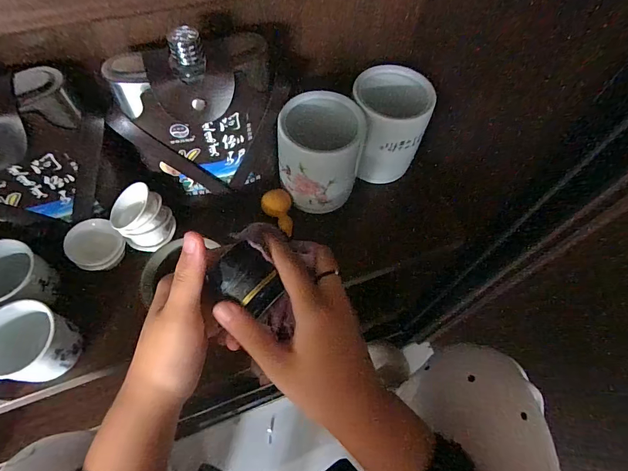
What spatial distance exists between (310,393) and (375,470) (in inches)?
2.42

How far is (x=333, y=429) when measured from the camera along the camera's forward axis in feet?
0.762

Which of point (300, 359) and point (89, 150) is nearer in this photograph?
point (300, 359)

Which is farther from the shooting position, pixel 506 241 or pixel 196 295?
pixel 506 241

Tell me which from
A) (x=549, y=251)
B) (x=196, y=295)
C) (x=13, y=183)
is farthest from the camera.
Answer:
(x=549, y=251)

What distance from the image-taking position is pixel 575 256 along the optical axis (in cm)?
35.7

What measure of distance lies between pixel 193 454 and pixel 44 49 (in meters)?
0.647

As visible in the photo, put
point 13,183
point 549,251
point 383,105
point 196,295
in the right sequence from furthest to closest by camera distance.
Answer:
point 383,105
point 549,251
point 13,183
point 196,295

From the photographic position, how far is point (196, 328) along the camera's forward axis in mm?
237

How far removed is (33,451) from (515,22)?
1.908ft

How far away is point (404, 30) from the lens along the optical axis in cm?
42.8

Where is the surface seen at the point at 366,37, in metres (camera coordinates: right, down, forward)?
(0.062, -0.233, 0.430)

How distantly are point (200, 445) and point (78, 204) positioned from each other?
49.6 cm

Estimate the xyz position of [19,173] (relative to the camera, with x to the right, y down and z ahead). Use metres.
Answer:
(-0.270, -0.057, 0.334)

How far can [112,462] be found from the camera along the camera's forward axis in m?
0.217

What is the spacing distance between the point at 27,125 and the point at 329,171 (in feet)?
0.906

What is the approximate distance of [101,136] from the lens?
351 millimetres

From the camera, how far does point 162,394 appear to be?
0.228m

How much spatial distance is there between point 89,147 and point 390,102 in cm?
32.2

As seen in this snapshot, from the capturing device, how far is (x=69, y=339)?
354mm

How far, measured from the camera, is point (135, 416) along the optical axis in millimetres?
223

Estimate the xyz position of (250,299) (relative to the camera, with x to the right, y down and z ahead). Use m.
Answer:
(-0.043, 0.043, 0.246)

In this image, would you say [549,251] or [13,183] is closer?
[13,183]
